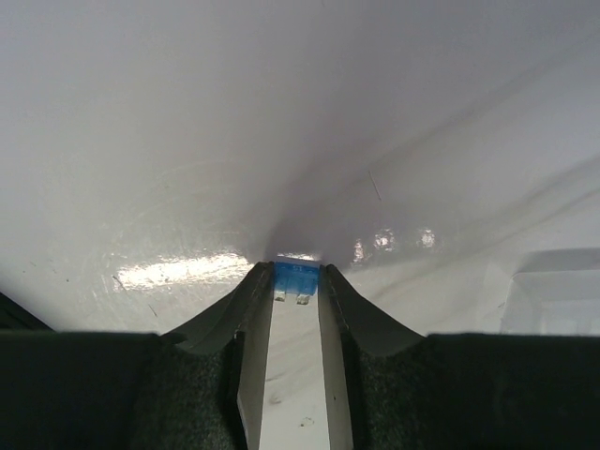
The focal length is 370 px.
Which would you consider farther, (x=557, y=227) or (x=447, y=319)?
(x=447, y=319)

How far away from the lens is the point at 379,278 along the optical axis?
154 mm

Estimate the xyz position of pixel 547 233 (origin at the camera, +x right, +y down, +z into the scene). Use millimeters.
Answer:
(97, 2, 145)

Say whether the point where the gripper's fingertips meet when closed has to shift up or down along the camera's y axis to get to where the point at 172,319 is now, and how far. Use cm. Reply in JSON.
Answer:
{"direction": "down", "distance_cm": 2.3}

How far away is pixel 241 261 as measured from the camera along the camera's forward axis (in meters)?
0.151

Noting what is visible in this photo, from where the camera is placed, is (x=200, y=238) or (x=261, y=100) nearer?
(x=261, y=100)

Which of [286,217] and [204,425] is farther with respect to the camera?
[286,217]

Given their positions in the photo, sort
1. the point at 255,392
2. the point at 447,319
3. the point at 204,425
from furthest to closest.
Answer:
the point at 447,319 → the point at 255,392 → the point at 204,425

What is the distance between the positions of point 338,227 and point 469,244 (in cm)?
5.3

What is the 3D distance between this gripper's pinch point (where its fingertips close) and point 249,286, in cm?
3.8

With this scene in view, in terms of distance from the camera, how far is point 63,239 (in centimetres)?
14.6

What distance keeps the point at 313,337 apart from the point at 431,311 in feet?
0.178

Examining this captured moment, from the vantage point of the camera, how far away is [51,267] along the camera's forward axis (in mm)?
152

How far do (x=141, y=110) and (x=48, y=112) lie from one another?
32mm

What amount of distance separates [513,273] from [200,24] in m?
0.151

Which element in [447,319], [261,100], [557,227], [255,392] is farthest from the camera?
[447,319]

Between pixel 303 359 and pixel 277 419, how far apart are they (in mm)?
47

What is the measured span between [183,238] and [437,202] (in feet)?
0.326

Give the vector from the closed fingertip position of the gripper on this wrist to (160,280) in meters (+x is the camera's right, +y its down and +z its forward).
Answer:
(-0.054, 0.004, 0.006)

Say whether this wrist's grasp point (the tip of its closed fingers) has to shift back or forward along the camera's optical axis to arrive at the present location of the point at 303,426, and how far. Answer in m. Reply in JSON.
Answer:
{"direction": "forward", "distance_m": 0.050}

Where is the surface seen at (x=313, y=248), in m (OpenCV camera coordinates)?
(0.004, 0.009, 0.148)

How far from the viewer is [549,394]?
1.19 inches

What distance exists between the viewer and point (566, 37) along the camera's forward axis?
4.45 inches

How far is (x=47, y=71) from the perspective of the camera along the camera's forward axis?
4.63 inches

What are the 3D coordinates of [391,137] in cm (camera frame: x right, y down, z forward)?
(3.1, -3.1, 12.7)

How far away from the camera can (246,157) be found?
13.1cm

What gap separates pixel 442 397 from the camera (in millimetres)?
31
